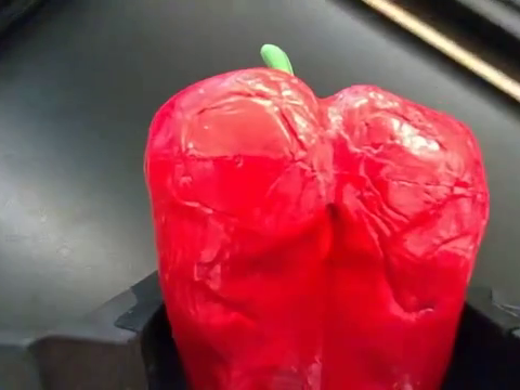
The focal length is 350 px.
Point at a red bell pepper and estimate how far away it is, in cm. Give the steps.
Location: (319, 195)
Opposite edges: (154, 228), (484, 228)
Apparent size = 484 - 154 = 330 px
True size ≈ 6.3 cm
Depth = focal length × true size / apparent size = 350 × 6.3 / 330 = 6.7 cm
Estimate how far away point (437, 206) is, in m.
0.062
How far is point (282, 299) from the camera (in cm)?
6.4
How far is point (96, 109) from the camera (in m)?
0.140
